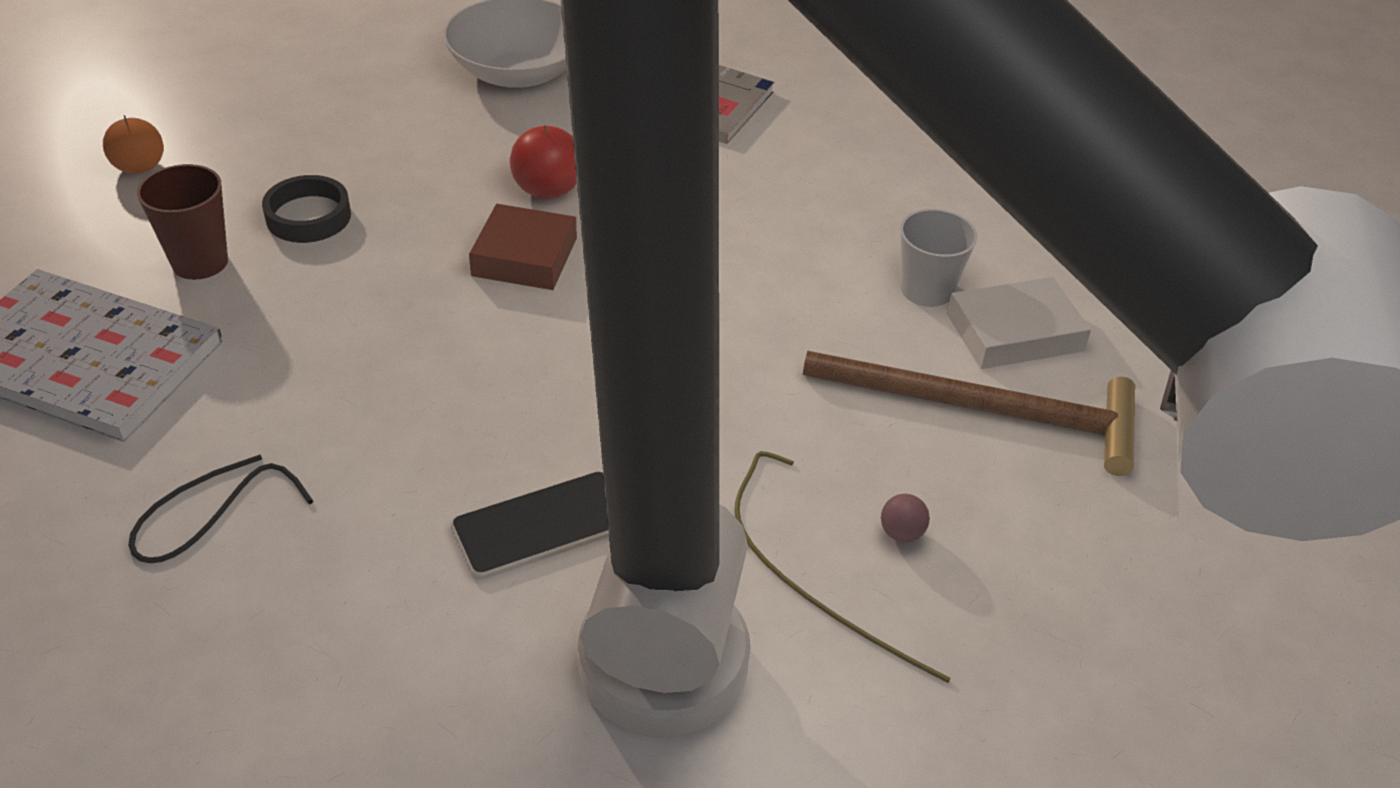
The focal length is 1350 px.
Would the bowl @ <509, 41> be more than 3.7 m from the camera in this shot? Return JSON.
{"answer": false}
Along the optical axis, what's the offset from the point at <681, 148> to the cup @ <190, 228>, in m? Roughly is fine. Return JSON.
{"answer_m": 0.64}
Taking 0.3 m as the threshold, is the point at <1267, 378> beyond it from the camera? Return JSON.
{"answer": true}
Measure how far the bowl @ <509, 41> and the cup @ <190, 228> are from each other. Measure in m. Roughly is fine. Return JSON.
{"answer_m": 0.56}
Depth order question: does the point at <253, 307> come after the point at <1159, 692> going away from the camera? Return JSON.
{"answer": true}
Tell me the distance from the viewpoint to the point at <1055, 105>. Measure in m. Roughly is fine. Return JSON.
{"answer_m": 0.55}
